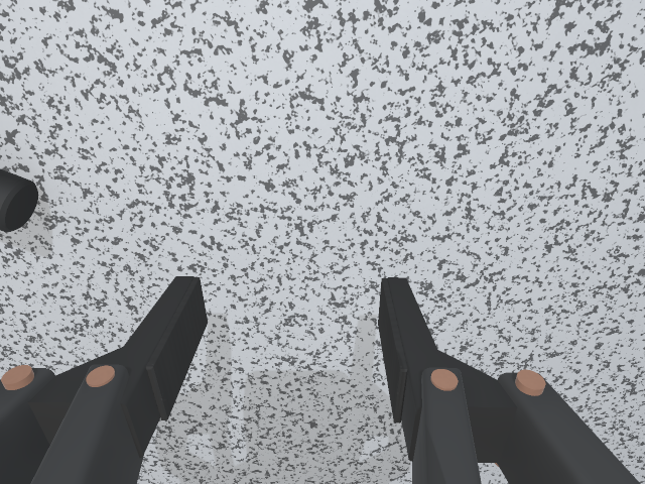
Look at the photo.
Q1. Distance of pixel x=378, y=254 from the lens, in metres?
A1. 0.133

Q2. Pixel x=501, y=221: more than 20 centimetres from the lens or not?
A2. No

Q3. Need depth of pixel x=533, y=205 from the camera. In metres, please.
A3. 0.124

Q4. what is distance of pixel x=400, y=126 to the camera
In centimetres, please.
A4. 11.3

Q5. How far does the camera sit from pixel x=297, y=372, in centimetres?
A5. 16.0

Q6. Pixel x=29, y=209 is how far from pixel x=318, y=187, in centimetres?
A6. 8.9

